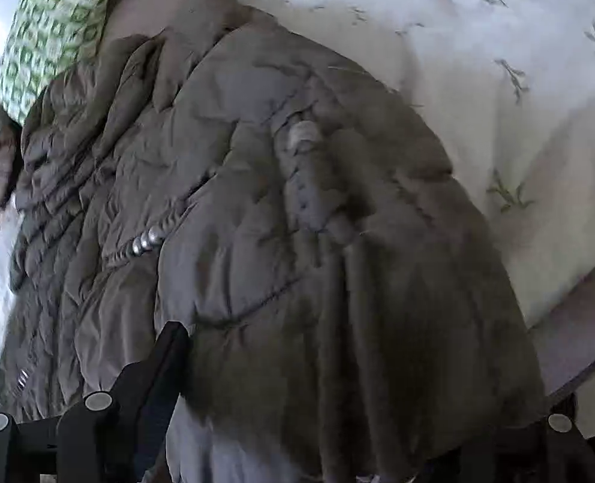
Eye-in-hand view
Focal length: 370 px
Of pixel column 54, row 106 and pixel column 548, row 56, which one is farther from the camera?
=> Pixel column 54, row 106.
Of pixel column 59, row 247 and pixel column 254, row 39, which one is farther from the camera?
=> Pixel column 59, row 247.
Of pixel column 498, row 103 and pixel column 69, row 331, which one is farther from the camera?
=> Pixel column 69, row 331.
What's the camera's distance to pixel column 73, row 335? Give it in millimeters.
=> 216 millimeters.
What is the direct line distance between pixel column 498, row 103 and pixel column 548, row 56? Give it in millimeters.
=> 33 millimeters.
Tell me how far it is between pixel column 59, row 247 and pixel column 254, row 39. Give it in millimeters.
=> 308 millimeters.
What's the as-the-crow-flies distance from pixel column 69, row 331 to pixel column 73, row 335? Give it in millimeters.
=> 11 millimeters.
